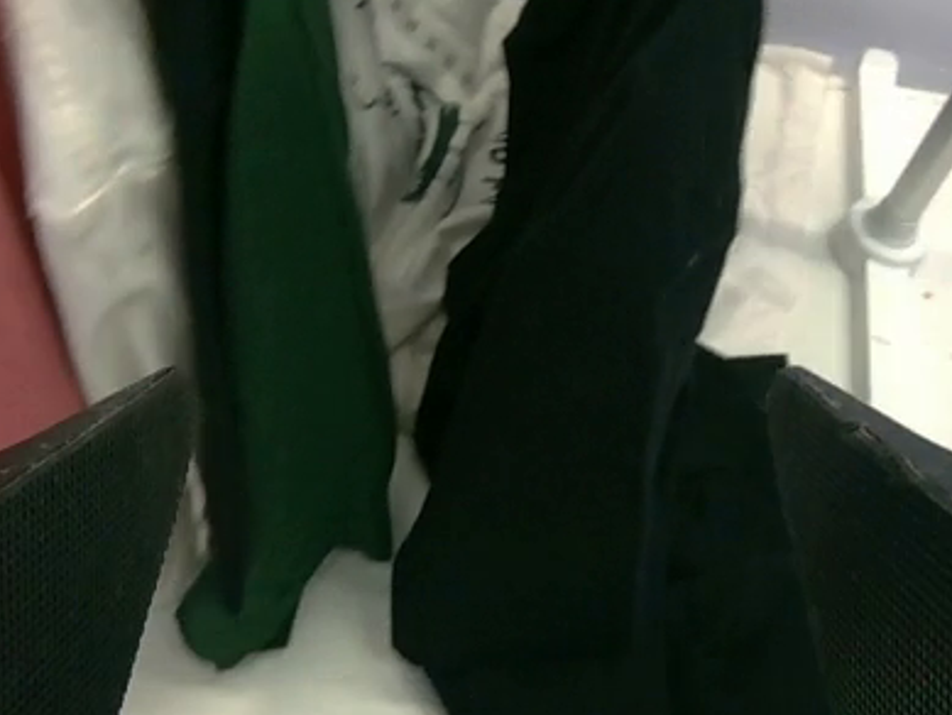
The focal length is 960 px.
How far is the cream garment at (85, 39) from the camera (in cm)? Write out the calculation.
Real size ≈ 3.5 cm
Opposite edges: (6, 40), (150, 39)
Size in the image = sqrt((150 - 6)^2 + (40 - 39)^2) = 144 px
Depth = focal length * real size / size in the image = 960 * 3.5 / 144 = 23.3 cm
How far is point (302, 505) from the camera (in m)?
0.364
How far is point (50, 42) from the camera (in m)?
0.230
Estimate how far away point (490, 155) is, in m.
0.614
